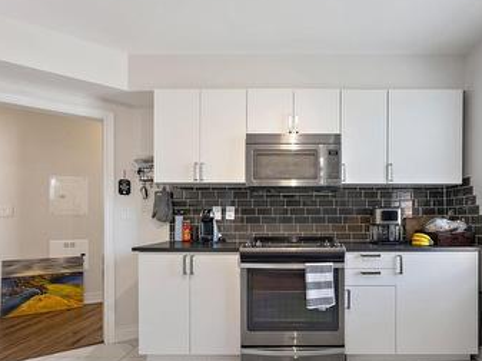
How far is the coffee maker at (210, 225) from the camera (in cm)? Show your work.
Endpoints: (210, 209), (209, 242)
Real size ~ 29.9 cm
Apparent size = sqrt((210 - 209)**2 + (242 - 209)**2) = 33 px
Focal length ~ 350 px
Distance = focal length * real size / apparent size = 350 * 29.9 / 33 = 317.1 cm
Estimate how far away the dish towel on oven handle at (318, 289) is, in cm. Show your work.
Endpoints: (319, 263), (321, 310)
Real size ~ 34.4 cm
Apparent size = sqrt((321 - 319)**2 + (310 - 263)**2) = 47 px
Distance = focal length * real size / apparent size = 350 * 34.4 / 47 = 256.2 cm
